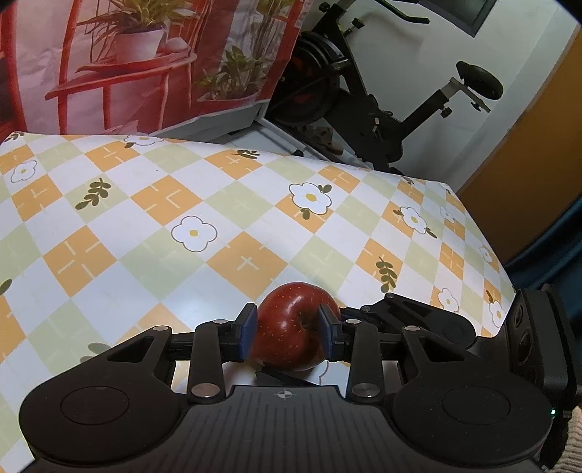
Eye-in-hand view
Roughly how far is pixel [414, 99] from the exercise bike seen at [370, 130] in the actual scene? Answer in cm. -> about 36.4cm
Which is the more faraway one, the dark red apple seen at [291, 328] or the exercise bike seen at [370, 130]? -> the exercise bike
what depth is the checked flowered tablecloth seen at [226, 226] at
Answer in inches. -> about 10.4in
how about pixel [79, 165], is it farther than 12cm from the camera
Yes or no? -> yes
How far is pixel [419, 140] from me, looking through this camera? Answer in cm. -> about 120.6cm
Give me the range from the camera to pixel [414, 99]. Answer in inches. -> about 43.0in
